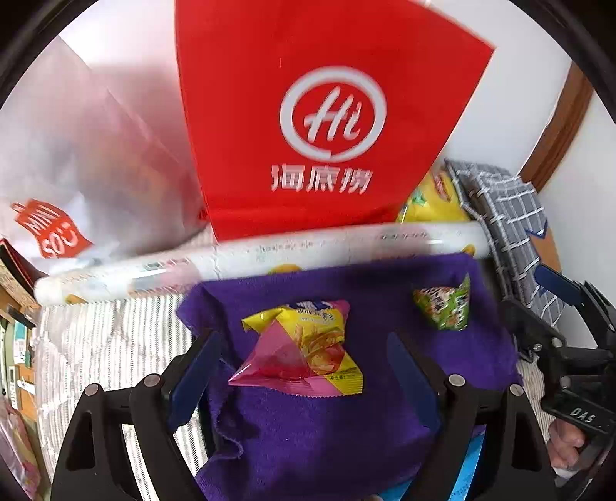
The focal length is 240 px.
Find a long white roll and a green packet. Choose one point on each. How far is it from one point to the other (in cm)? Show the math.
Long white roll: pixel (174, 270), depth ≈ 18.8 cm
Green packet: pixel (443, 305), depth ≈ 20.3 cm
Difference in the image plane ≈ 25.7 cm
Depth difference = 20.3 − 18.8 = 1.5 cm
Total distance = √(difference in the image plane² + depth difference²) = √(25.7² + 1.5²) = 25.7 cm
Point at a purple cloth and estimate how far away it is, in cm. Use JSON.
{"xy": [287, 448], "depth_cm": 15.7}
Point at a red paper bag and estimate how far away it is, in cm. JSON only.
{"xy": [322, 110], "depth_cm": 14.8}
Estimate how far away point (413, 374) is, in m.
0.078
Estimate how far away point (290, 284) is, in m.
0.214
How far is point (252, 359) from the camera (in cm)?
14.6
